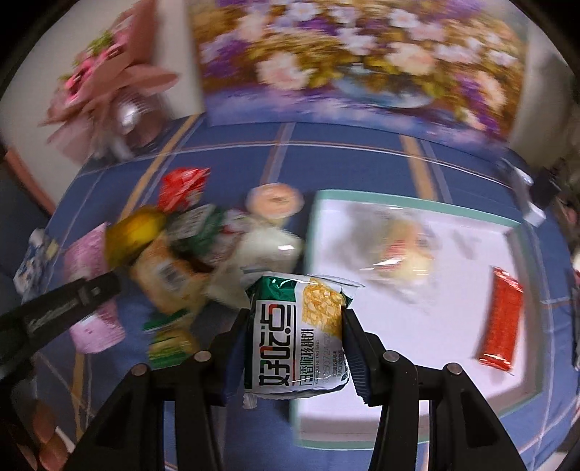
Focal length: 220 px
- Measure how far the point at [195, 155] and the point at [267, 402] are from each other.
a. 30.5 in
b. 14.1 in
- b. 14.1 in
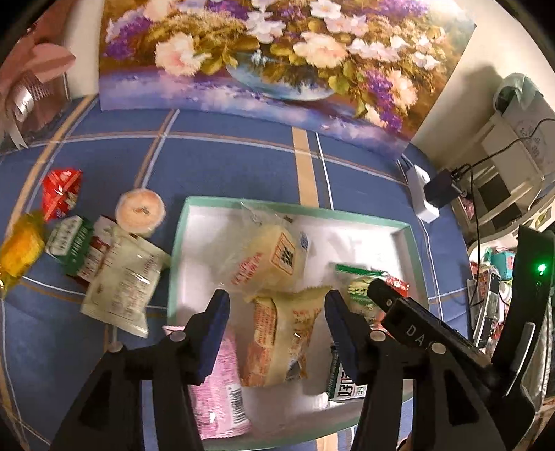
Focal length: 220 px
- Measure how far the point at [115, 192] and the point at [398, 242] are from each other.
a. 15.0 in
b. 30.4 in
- a. 15.0 in
